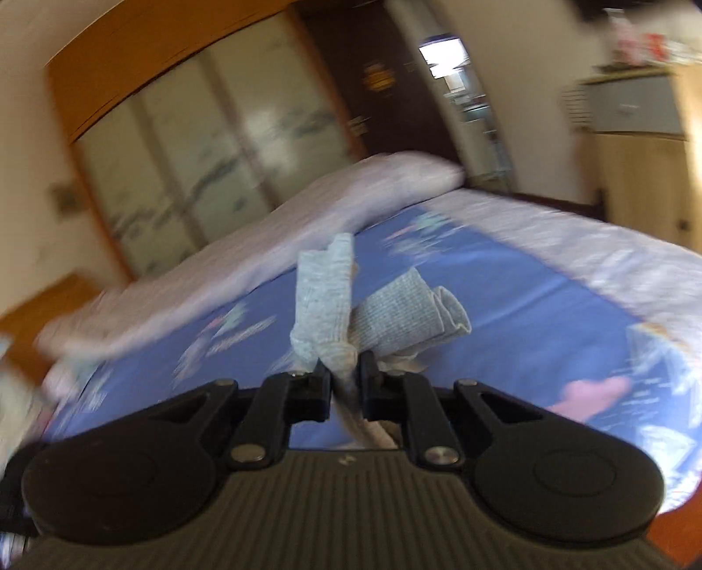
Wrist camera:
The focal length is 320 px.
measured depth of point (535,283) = 0.381 m.
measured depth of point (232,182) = 2.105 m.
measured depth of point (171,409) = 0.070 m.
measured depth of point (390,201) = 0.946 m.
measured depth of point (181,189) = 2.070 m.
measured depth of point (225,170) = 2.069 m.
